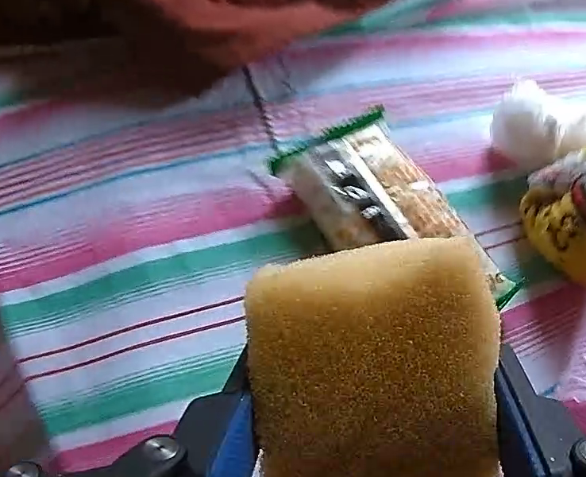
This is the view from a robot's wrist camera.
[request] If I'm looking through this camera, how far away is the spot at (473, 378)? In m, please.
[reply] 0.091 m
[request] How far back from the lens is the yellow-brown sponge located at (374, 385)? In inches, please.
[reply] 3.7 in
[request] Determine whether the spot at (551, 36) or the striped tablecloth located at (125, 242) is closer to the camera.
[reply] The striped tablecloth located at (125, 242)
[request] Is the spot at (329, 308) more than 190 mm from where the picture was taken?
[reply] No
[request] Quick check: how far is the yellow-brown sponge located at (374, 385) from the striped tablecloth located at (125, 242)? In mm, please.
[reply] 141 mm
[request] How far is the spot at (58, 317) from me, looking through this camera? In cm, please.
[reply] 18.2 cm
